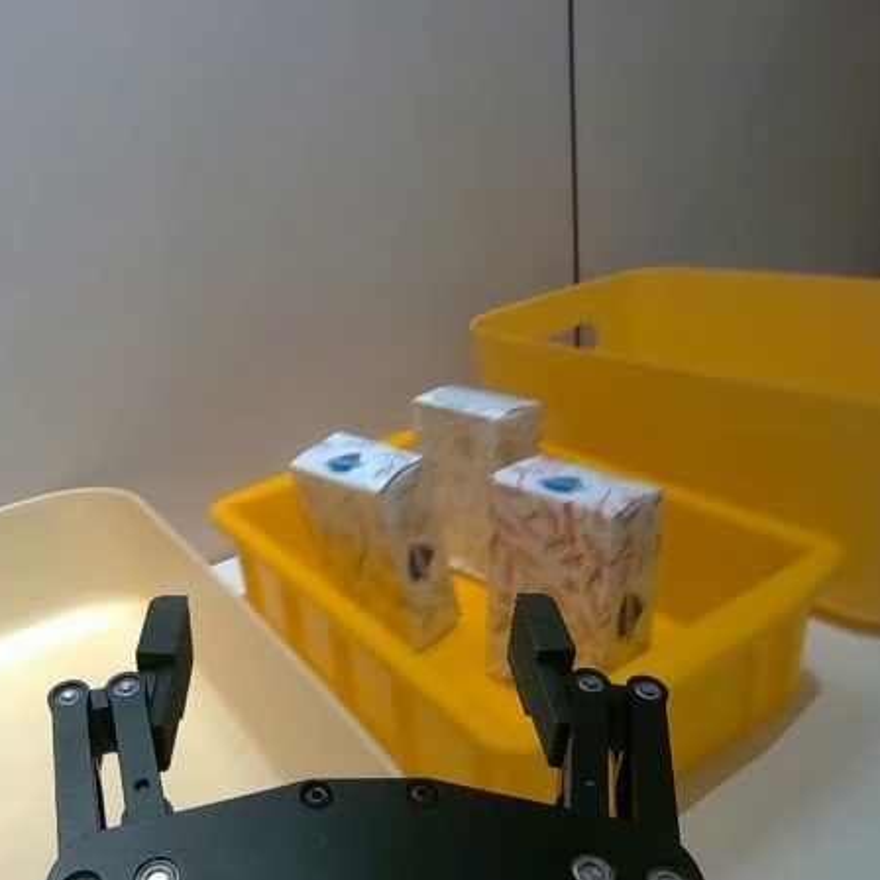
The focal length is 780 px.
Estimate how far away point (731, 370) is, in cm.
56.6
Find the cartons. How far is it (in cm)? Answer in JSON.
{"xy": [372, 533], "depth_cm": 35.2}
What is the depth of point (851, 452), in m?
0.327
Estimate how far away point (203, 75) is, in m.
0.421
